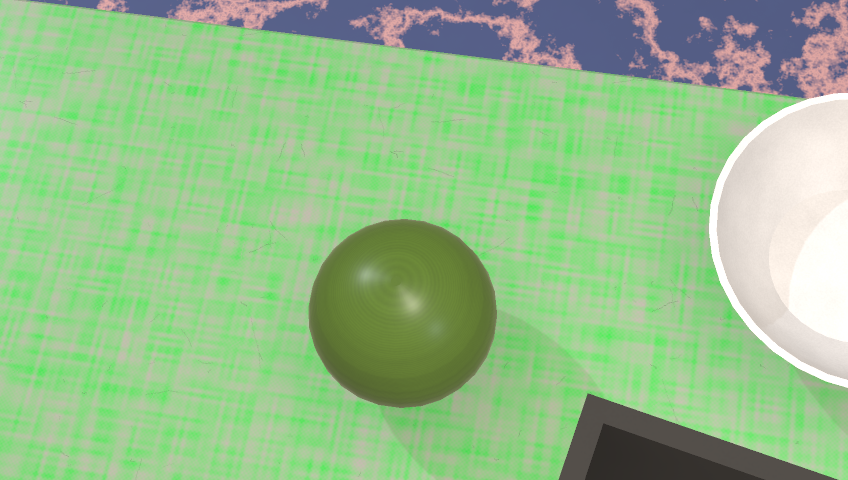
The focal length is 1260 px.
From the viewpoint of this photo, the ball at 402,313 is 45 centimetres away.
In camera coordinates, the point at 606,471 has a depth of 38 centimetres.
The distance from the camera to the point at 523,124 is 56 centimetres.
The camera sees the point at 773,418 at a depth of 50 centimetres.
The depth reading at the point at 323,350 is 47 centimetres.
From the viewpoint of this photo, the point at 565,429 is 50 centimetres away.
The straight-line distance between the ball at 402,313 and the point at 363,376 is 3 centimetres.
